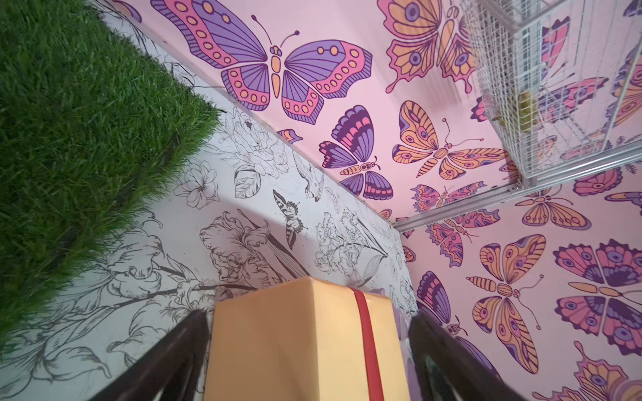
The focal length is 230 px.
wrist-cam end effector alignment to the red ribbon: right 0.054 meters, down 0.118 meters
the orange box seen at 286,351 gripper-relative location: left 0.018 meters, down 0.084 meters, forward 0.039 meters
TCP to the red ribbon along tool axis: 0.048 meters
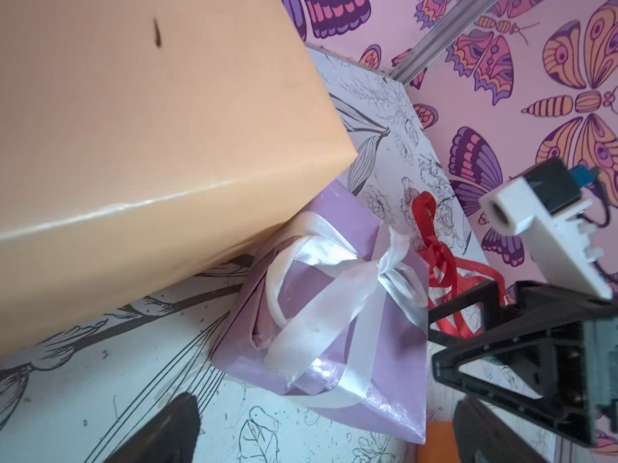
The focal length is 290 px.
wrist-cam end effector alignment to the large peach-tan paper-wrapped box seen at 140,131: left 0.049 meters, up 0.080 meters
TCP to the red ribbon seen at 436,253 along tool axis: 0.310 meters
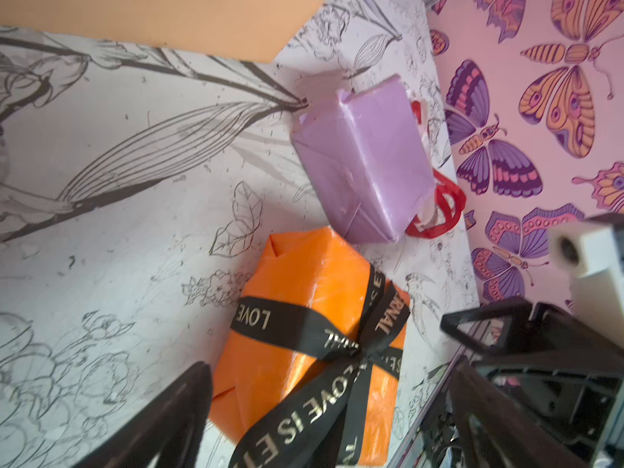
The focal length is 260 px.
wrist-cam end effector alignment to the orange gift box seen at 284,392: left 0.028 meters, down 0.057 meters
TCP to the lilac gift box seen at 354,139 along tool axis: 0.181 meters
